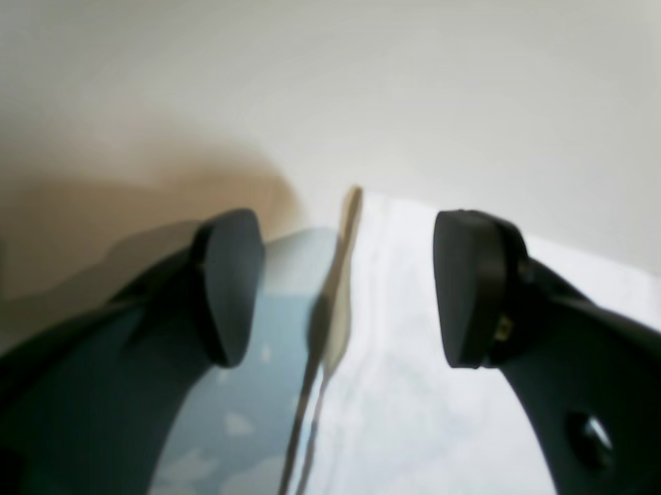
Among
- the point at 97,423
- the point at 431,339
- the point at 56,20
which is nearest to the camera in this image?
the point at 97,423

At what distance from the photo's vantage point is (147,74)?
0.14 metres

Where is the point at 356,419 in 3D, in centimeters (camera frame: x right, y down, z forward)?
(1.2, 7.7, 16.6)

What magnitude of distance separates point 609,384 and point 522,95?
171 mm

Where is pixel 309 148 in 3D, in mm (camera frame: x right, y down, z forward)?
(-8, -40, 153)

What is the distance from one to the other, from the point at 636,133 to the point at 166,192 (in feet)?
0.85

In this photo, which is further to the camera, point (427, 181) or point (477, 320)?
point (427, 181)

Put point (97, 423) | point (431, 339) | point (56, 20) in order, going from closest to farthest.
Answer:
point (97, 423)
point (56, 20)
point (431, 339)

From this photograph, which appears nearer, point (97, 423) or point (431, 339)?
point (97, 423)

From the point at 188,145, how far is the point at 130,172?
22mm

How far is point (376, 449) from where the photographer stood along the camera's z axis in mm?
170

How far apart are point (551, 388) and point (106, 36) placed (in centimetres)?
16.8

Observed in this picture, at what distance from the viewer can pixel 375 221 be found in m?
0.16

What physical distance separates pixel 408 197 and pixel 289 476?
5.17 inches

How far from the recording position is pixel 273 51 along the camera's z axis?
0.486ft

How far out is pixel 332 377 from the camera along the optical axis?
16.1 cm

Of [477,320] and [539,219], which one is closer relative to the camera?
[477,320]

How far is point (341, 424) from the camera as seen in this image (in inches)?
6.45

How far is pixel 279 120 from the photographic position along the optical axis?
0.491ft

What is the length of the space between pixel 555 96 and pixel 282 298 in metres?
0.18

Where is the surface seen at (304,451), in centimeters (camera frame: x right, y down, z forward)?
(-1.1, 8.7, 16.0)

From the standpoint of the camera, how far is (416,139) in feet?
0.55

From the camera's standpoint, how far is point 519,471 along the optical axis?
0.644ft
